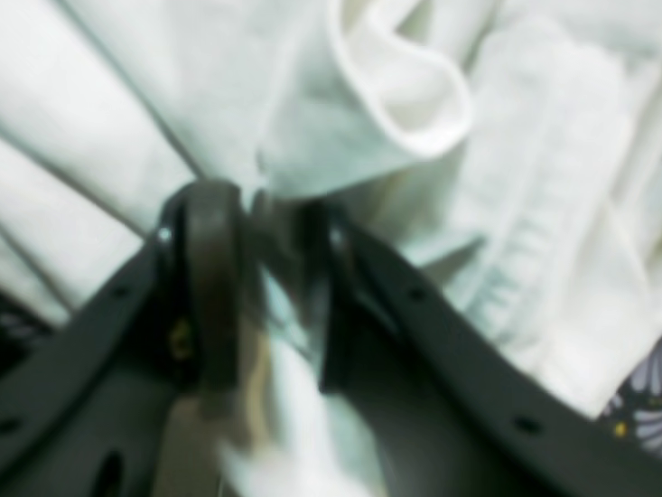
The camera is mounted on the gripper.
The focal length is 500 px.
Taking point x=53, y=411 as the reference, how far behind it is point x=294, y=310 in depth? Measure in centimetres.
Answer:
About 5.1cm.
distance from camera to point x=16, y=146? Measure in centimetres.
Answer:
About 10.1cm.
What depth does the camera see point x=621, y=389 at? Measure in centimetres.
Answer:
About 15.6cm.
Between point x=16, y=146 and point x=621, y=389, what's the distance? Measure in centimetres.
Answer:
About 17.6cm.
